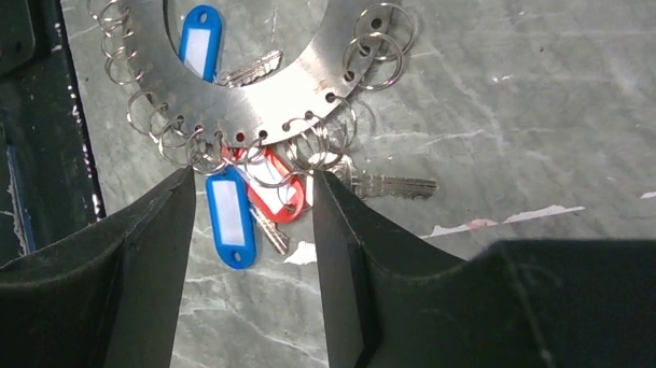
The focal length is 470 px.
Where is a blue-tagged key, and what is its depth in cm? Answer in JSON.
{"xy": [227, 192], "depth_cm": 21.5}
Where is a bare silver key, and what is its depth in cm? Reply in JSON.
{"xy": [255, 70], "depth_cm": 21.1}
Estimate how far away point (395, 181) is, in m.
0.184
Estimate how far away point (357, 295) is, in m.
0.066
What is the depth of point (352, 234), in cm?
8.9
